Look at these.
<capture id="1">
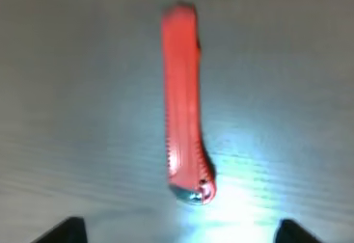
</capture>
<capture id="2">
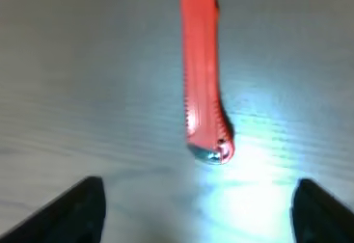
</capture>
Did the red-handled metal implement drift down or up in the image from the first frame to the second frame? up
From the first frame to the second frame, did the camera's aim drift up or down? down
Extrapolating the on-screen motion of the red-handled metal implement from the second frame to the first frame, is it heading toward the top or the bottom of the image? the bottom
